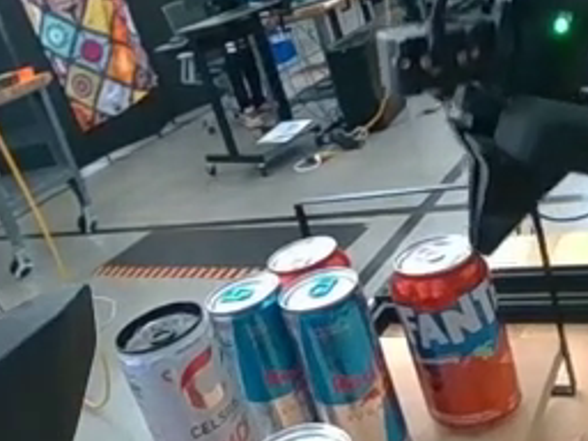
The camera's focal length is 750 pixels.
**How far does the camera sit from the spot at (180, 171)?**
5.19m.

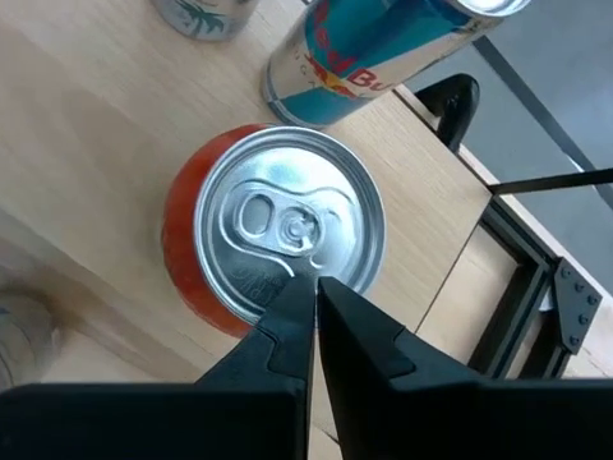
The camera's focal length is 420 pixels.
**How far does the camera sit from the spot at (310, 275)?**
0.13m.

